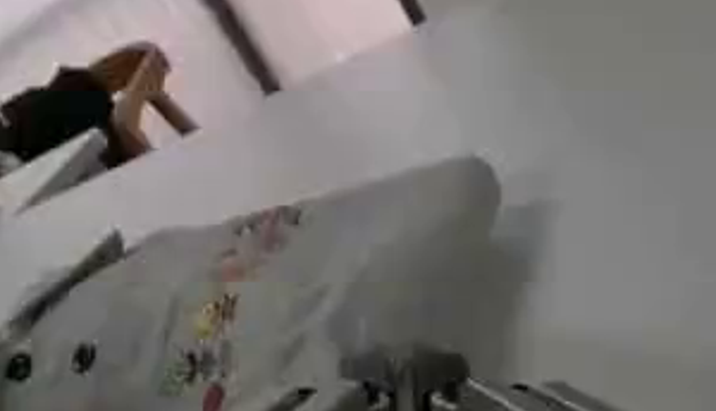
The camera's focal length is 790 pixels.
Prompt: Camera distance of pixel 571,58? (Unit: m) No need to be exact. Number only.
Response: 0.41

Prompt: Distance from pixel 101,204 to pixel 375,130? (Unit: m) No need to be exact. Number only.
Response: 0.32

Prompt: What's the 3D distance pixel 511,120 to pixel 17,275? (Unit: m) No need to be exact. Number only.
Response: 0.45

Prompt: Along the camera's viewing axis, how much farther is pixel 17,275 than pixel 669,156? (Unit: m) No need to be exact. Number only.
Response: 0.36

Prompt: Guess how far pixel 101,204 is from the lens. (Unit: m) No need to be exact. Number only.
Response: 0.69

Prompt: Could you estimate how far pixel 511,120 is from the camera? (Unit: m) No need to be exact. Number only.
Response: 0.39

